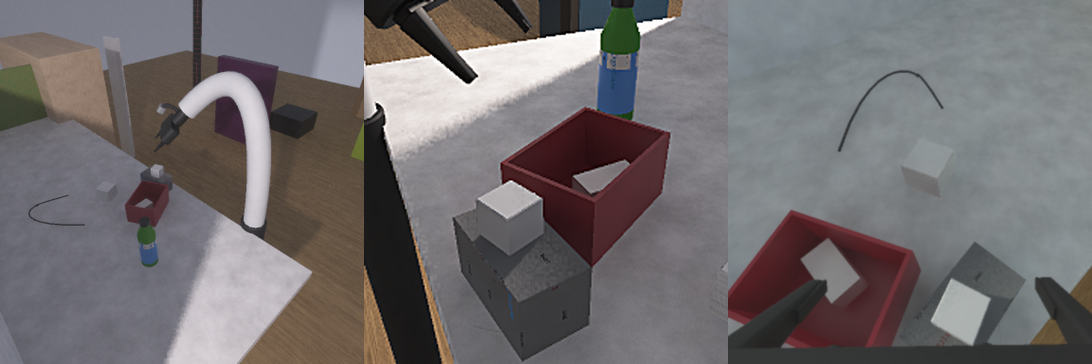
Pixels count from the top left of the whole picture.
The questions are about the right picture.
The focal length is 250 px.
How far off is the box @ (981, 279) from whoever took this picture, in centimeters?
24.5

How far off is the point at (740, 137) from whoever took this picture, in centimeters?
51.4

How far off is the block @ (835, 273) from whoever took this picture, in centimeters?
30.4

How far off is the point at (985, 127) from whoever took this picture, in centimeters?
44.8

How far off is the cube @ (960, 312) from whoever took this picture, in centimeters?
20.0

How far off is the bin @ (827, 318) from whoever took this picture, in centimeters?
31.4

